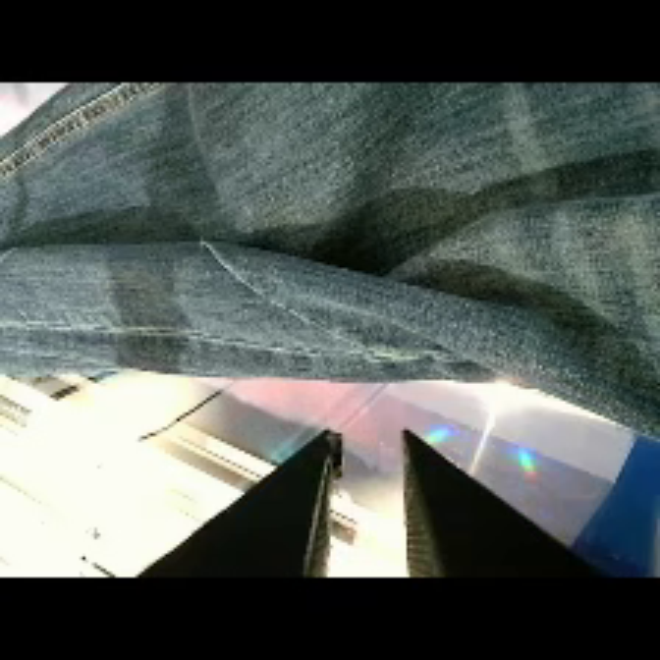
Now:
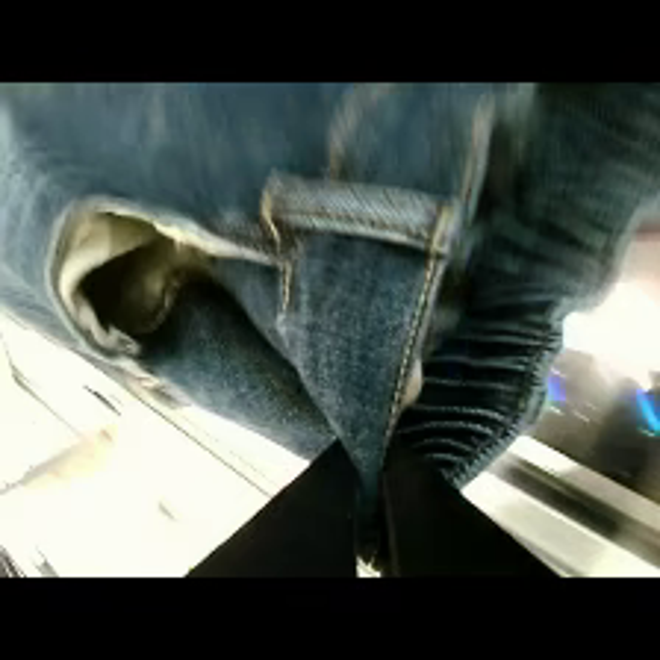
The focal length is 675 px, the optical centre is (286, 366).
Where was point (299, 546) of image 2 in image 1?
on the gripper
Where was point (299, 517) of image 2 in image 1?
on the gripper
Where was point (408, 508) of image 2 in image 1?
on the gripper
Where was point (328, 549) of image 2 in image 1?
on the gripper
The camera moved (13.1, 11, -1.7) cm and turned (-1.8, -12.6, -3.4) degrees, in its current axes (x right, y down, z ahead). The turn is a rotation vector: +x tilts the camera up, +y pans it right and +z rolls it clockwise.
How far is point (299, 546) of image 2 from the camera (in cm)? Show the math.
In image 1: it moves with the camera, so can't triangulate
Depth by eye ~ 10.8 cm
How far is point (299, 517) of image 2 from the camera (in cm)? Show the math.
In image 1: it moves with the camera, so can't triangulate
Depth by eye ~ 11.8 cm
